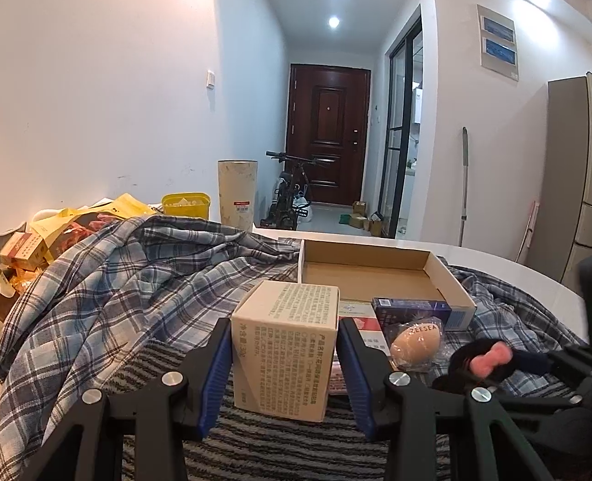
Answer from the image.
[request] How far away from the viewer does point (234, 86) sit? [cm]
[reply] 163 cm
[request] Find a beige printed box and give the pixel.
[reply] (290, 309)
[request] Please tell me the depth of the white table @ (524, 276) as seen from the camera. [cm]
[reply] 52 cm
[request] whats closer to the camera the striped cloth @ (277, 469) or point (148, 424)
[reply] point (148, 424)
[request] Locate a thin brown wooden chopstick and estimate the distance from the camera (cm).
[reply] thin brown wooden chopstick not found
